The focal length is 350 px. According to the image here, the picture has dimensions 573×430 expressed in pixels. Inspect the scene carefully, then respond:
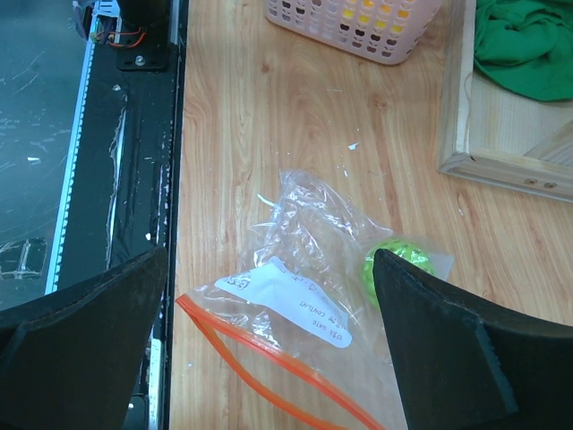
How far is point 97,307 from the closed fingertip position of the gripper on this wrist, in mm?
71

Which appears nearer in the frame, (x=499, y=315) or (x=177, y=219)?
(x=499, y=315)

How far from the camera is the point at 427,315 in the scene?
95 mm

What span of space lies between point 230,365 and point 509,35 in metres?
0.569

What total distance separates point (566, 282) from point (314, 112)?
1.233 feet

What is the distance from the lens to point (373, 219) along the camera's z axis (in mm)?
430

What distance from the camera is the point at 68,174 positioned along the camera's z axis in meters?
0.430

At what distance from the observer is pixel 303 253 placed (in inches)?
16.11

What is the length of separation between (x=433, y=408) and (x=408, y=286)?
0.034 meters

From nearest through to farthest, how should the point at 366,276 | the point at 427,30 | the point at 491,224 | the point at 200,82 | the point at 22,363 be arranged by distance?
the point at 22,363
the point at 366,276
the point at 491,224
the point at 200,82
the point at 427,30

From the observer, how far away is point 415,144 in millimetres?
470

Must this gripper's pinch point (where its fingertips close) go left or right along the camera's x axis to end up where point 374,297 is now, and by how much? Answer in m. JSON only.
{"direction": "right", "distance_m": 0.097}

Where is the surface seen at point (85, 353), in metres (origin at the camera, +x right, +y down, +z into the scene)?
(-0.052, 0.037, 0.090)

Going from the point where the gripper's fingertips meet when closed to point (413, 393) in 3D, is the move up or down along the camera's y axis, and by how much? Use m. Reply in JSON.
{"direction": "down", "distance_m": 0.036}

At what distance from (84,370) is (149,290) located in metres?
0.045

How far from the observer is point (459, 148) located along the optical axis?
0.410 metres

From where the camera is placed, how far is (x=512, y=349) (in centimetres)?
6.0

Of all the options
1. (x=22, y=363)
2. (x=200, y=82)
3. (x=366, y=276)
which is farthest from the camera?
(x=200, y=82)

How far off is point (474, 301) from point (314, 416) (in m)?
0.319

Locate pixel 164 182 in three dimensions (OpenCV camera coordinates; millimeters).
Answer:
(-150, -38, 435)

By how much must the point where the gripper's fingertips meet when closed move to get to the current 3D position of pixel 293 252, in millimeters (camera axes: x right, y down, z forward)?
(17, 27, 260)

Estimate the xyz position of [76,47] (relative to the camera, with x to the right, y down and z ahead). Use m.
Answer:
(-0.300, -0.239, 0.499)

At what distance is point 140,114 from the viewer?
0.466 metres

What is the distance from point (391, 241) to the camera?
355 mm

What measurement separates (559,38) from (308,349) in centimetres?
55.8

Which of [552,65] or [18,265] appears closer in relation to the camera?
[18,265]
